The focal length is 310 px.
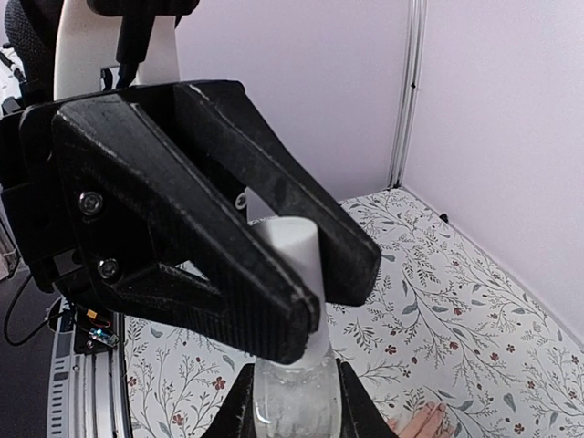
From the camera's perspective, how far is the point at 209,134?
8.0cm

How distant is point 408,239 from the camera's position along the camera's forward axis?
0.629 m

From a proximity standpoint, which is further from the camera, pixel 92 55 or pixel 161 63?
pixel 161 63

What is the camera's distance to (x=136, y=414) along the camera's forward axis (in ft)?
1.036

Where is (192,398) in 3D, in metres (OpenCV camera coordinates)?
(-0.133, 0.239, 0.348)

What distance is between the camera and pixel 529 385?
32.8 centimetres

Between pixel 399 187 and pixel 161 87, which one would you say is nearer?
pixel 161 87

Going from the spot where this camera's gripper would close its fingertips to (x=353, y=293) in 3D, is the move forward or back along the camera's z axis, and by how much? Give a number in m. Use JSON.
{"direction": "back", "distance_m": 0.032}

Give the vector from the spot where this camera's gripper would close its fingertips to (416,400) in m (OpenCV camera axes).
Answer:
(0.163, 0.192, 0.250)

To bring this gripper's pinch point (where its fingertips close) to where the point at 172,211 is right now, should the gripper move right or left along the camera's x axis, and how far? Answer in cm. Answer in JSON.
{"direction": "left", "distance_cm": 2.2}

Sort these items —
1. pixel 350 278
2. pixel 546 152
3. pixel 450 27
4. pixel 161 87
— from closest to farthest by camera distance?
pixel 350 278, pixel 161 87, pixel 546 152, pixel 450 27

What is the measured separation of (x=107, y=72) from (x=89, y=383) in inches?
17.72

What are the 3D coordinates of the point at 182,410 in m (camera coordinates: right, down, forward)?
(-0.143, 0.250, 0.332)

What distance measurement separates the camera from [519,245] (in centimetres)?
51.8

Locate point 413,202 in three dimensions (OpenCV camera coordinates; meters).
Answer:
(0.307, -0.038, 0.751)

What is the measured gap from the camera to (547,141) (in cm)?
42.1

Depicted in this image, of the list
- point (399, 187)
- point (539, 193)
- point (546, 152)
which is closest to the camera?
point (546, 152)

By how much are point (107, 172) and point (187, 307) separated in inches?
1.35

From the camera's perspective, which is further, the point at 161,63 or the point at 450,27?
the point at 450,27

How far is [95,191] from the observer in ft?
0.217

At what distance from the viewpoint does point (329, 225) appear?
6.1 centimetres

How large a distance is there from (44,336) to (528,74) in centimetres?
98.5

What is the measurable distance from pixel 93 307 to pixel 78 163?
1.568ft

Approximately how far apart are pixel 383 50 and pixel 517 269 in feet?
1.903

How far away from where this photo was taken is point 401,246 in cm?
60.9

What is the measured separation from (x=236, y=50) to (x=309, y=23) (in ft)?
0.538

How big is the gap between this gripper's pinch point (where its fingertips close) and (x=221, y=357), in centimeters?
36.1
